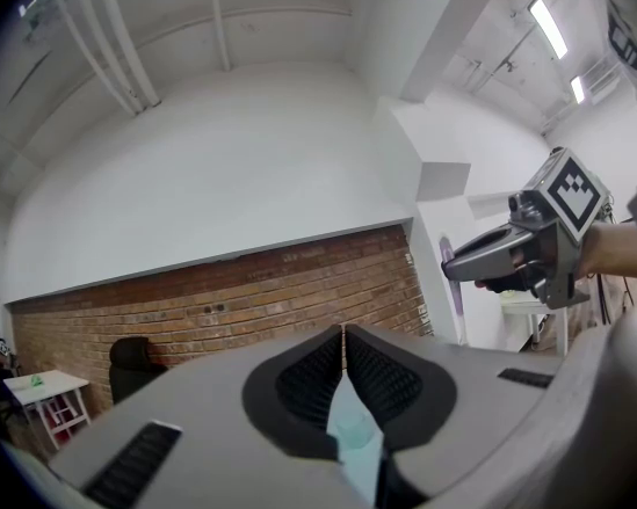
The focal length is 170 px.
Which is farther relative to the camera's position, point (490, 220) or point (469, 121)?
point (469, 121)

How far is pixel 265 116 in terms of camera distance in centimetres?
86.0

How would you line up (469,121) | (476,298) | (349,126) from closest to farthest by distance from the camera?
1. (476,298)
2. (349,126)
3. (469,121)

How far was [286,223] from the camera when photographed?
0.76 metres

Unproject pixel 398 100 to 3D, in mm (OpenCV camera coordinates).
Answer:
(462, -906, 744)

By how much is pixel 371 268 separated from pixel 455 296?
0.73 m

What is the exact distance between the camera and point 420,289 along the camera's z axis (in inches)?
35.22

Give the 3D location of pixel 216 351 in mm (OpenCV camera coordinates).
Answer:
(-500, 481, 746)

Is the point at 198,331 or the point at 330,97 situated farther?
the point at 330,97

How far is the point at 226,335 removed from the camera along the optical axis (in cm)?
76.8

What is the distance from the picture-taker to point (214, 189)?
75.0cm

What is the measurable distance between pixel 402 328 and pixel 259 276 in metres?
0.78

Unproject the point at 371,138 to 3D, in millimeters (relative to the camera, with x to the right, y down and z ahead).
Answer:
(322, -711, 910)

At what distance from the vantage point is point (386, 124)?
2.580 feet

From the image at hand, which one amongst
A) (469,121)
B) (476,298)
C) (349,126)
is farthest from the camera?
(469,121)

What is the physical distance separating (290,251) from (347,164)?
550mm

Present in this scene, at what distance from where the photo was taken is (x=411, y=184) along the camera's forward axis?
2.545 feet

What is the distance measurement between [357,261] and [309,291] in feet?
0.96

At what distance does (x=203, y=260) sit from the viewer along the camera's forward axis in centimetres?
71.3

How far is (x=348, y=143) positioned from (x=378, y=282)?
0.80m

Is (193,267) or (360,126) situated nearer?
(193,267)

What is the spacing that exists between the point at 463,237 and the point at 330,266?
757 mm

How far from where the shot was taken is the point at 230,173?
2.534 ft
